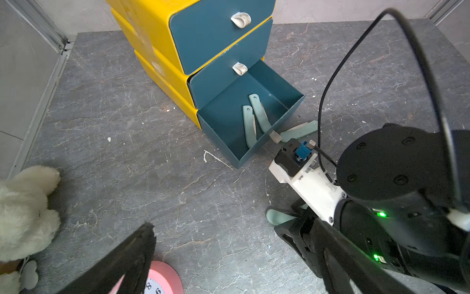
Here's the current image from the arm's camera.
The approach-axis offset between the TCP and the open bottom drawer located at (x=223, y=120) is 0.281 metres.
To line the gripper up with the open bottom drawer located at (x=223, y=120), it needs to move 0.024 metres left.
